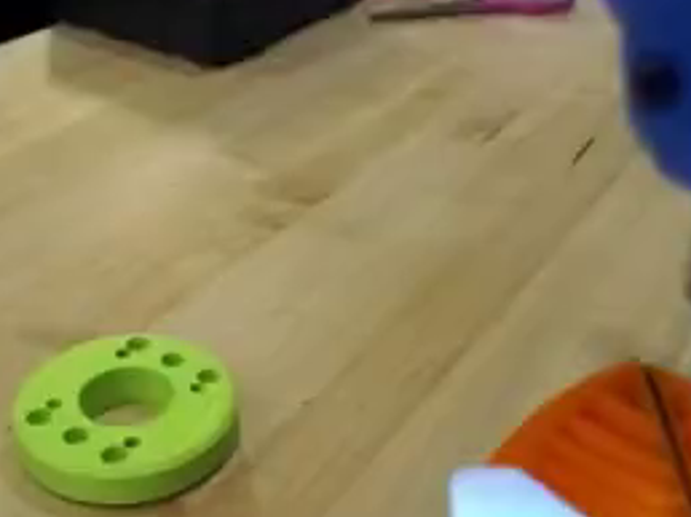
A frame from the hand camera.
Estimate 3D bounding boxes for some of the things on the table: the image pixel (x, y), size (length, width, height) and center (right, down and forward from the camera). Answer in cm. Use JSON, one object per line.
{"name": "lime green plastic disc", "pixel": [137, 419], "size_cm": [8.3, 8.1, 2.1], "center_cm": [-8.9, 6.8, 40.0]}

